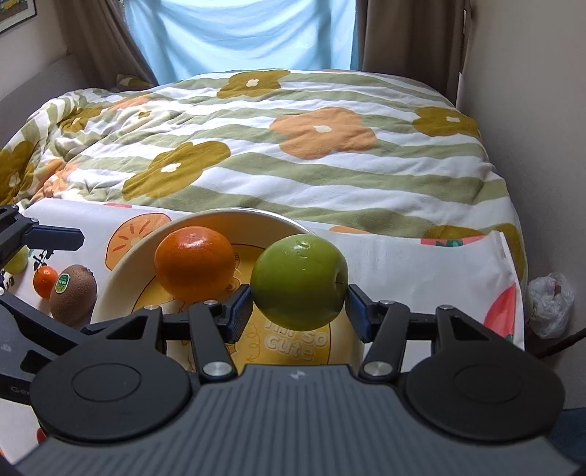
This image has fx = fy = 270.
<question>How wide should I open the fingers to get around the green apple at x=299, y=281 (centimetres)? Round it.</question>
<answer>About 5 cm</answer>
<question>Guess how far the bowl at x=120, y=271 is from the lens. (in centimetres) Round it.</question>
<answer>About 19 cm</answer>
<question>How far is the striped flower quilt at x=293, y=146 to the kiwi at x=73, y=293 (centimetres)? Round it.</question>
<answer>About 58 cm</answer>
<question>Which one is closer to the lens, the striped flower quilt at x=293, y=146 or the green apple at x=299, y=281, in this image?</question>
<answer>The green apple</answer>
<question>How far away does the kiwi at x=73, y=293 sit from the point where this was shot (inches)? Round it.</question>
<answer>About 7 in</answer>
